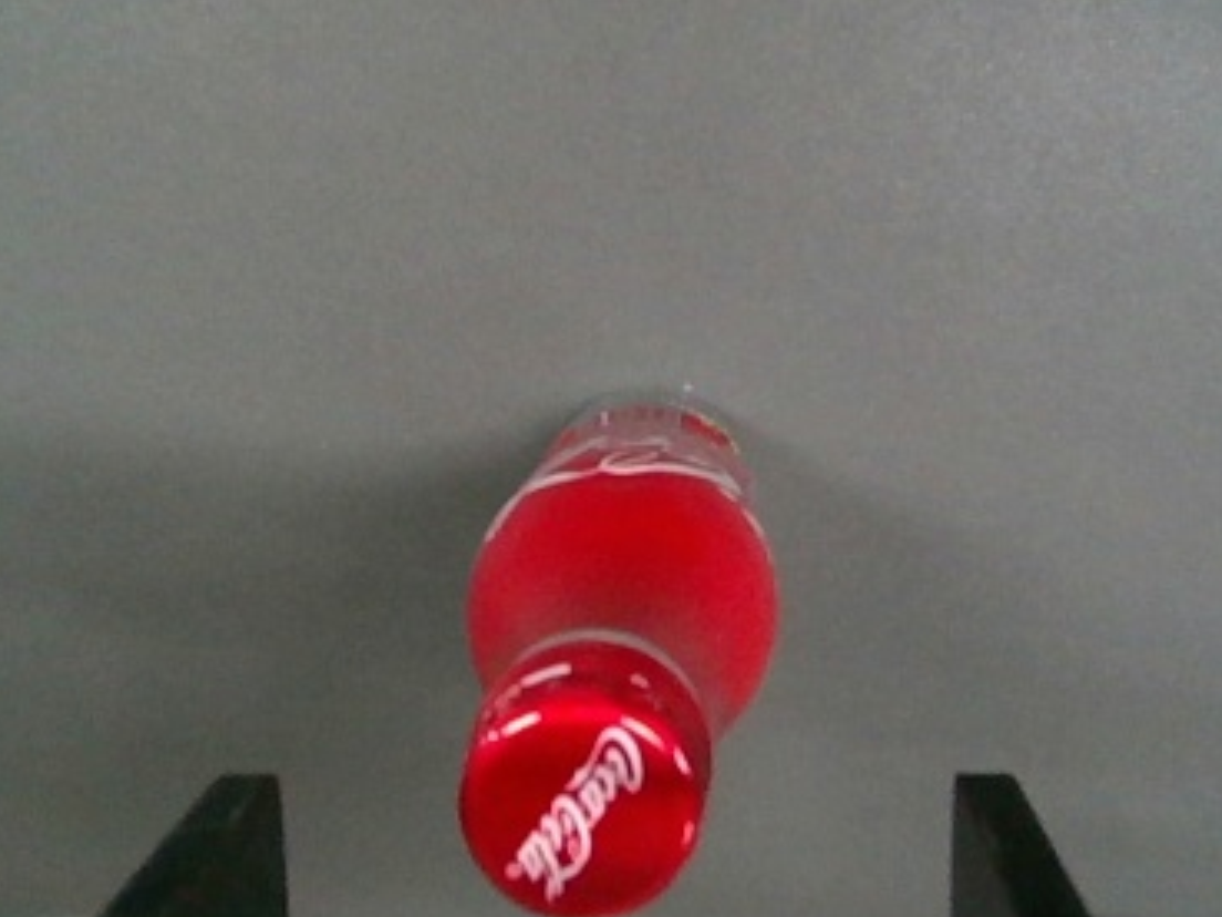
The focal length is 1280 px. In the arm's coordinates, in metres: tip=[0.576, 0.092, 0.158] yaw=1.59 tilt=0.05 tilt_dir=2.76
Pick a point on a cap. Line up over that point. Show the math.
Cap: at (589, 752)
Going straight down, the gripper lands at: (603, 809)
Offset right in the image ≈ -0.001 m
Offset up in the image ≈ 0.013 m
Image right, in the arm's axes = (cos(yaw), sin(yaw)) = (cos(1.59), sin(1.59)) = (-0.019, 1.000)
Image up, in the arm's axes = (-sin(yaw), cos(yaw)) = (-1.000, -0.019)
Move = offset right × image right + offset up × image up = -0.001 × (-0.019, 1.000) + 0.013 × (-1.000, -0.019) = (-0.013, -0.001) m
Target = tip + move = (0.576, 0.092) + (-0.013, -0.001) = (0.563, 0.091) m
Distance to move = √((-0.013)² + (-0.001)²) = 0.013 m
Lined up before the move (within 0.02 m)? 0.013 < 0.02, so yes
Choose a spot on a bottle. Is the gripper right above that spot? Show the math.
Bottle: at (619, 586)
Going straight down, the gripper lands at: (603, 809)
Offset right in the image ≈ 0.001 m
Offset up in the image ≈ 0.022 m
Image right, in the arm's axes = (cos(yaw), sin(yaw)) = (cos(1.59), sin(1.59)) = (-0.019, 1.000)
Image up, in the arm's axes = (-sin(yaw), cos(yaw)) = (-1.000, -0.019)
Move = offset right × image right + offset up × image up = 0.001 × (-0.019, 1.000) + 0.022 × (-1.000, -0.019) = (-0.022, 0.001) m
Target = tip + move = (0.576, 0.092) + (-0.022, 0.001) = (0.554, 0.093) m
Distance to move = √((-0.022)² + 0.001²) = 0.022 m
Lined up (within 0.02 m)? 0.022 ≥ 0.02, so no
